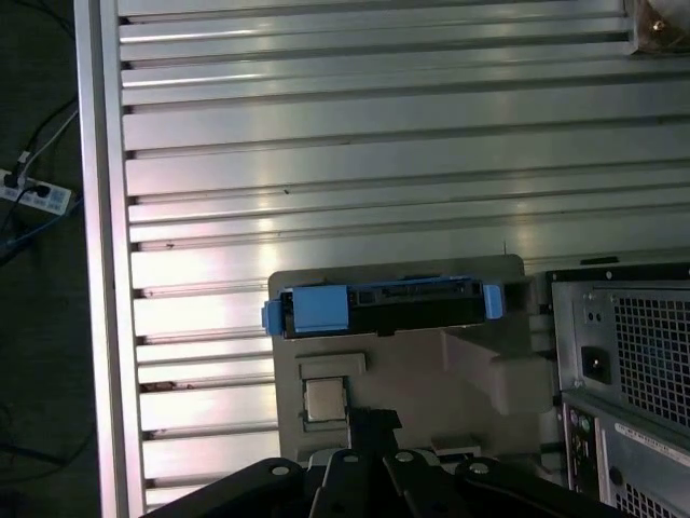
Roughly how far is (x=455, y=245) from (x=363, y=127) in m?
0.129

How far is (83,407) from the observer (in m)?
1.150

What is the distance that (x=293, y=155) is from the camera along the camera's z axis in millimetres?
368

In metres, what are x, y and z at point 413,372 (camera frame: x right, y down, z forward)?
(0.058, 0.089, 0.356)

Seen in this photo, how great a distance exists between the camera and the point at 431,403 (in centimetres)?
35.5

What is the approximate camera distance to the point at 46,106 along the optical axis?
1180mm

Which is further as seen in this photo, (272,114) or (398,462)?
(272,114)

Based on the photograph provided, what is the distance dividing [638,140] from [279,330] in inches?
14.62

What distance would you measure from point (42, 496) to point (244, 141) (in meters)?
1.294

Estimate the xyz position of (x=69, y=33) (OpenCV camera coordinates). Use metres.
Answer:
(-0.776, -0.656, 1.197)

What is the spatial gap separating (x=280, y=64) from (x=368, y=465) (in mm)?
351

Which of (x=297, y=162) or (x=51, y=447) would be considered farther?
(x=51, y=447)

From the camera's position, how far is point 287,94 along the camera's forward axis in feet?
1.215

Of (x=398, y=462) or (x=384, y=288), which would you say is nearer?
(x=398, y=462)

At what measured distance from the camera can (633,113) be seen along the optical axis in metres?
0.378

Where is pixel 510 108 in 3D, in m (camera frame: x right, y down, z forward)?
(0.147, -0.138, 0.375)

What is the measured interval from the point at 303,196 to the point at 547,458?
0.307 meters

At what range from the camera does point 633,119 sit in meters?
0.379

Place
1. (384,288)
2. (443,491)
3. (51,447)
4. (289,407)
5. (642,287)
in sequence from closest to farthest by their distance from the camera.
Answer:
(443,491), (384,288), (642,287), (289,407), (51,447)

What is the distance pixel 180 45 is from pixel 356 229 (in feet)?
0.729

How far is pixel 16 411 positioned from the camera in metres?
1.142

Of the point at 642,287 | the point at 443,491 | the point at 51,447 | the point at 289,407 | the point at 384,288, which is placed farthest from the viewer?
the point at 51,447

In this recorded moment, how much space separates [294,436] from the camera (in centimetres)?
35.0
